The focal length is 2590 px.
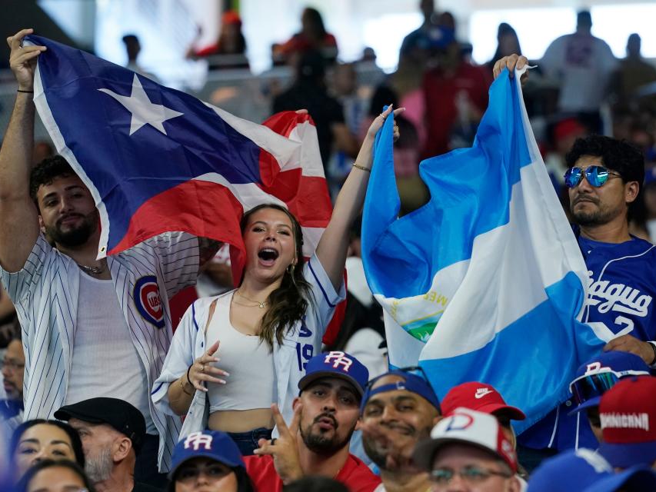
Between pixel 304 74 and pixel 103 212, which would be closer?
pixel 103 212

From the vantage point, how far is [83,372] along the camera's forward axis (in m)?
12.6

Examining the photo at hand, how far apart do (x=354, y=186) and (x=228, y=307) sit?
3.17 feet

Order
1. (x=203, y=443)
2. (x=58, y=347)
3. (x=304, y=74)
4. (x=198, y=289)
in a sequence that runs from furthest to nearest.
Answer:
(x=304, y=74)
(x=198, y=289)
(x=58, y=347)
(x=203, y=443)

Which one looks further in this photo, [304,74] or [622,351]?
[304,74]

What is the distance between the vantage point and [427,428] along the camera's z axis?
10359 millimetres

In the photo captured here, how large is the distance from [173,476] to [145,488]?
4.35 feet

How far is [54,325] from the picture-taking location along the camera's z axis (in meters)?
12.6

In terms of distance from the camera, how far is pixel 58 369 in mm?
12494

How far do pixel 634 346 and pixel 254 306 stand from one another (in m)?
1.97

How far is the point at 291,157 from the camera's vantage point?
46.5 ft

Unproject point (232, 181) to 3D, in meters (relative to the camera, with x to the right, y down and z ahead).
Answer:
(-0.50, -0.34, 13.66)

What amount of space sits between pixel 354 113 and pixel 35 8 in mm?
13918

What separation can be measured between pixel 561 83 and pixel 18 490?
61.7 ft

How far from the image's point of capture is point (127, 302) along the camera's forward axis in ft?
41.6

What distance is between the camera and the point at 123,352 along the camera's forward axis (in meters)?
12.7

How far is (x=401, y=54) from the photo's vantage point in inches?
1013

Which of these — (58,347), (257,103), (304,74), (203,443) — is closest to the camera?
(203,443)

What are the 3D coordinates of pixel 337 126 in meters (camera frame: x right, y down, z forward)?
(0.09, -1.07, 23.09)

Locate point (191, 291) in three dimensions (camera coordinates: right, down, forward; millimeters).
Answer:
(-739, 249, 14056)

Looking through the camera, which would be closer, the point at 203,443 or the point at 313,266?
the point at 203,443

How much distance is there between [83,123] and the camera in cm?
1295

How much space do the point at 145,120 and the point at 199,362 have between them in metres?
2.04
